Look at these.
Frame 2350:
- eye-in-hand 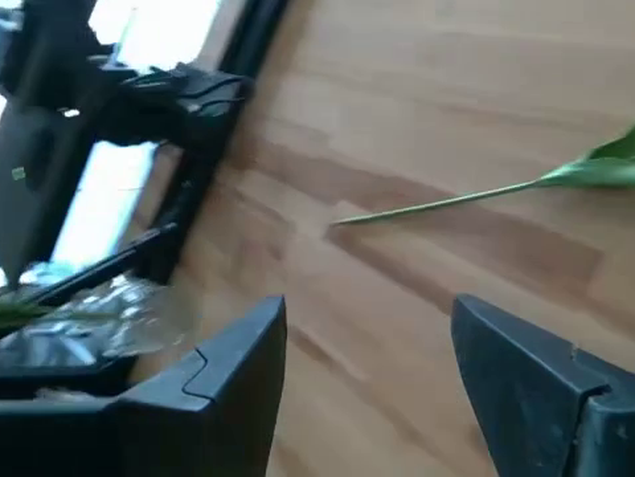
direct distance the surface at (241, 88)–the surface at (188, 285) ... 26.3 centimeters
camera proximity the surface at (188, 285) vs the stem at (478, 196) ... The stem at (478, 196)
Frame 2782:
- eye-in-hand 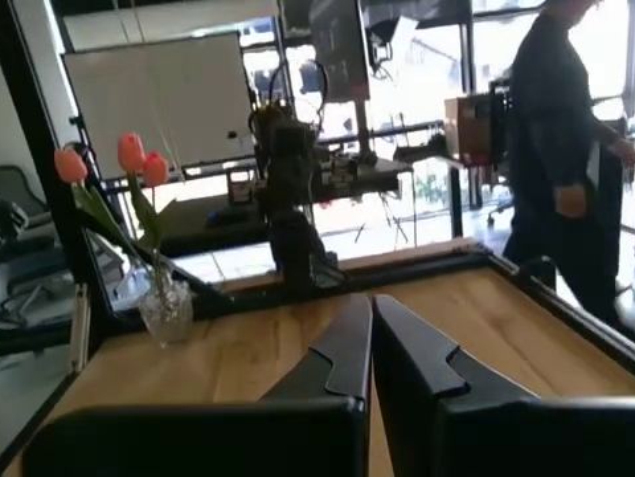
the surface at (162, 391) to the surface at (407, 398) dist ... 60.6 centimeters
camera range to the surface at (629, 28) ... 378.7 centimeters
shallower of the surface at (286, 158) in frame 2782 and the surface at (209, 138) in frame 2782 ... The surface at (286, 158) in frame 2782
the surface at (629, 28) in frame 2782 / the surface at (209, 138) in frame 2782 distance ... 389.3 centimeters
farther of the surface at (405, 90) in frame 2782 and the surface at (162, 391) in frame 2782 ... The surface at (405, 90) in frame 2782
